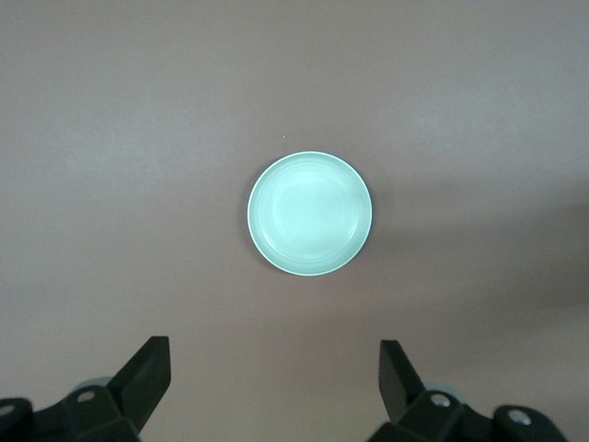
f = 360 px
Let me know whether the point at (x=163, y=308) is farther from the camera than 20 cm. Yes
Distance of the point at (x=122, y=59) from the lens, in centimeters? Around 50.1 cm.
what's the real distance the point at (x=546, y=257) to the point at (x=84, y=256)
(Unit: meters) I'd say 0.709 m.
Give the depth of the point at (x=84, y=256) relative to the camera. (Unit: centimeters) It's about 54.6 cm away.
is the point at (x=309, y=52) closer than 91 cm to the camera Yes
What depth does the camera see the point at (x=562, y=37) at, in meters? That's 0.494 m.
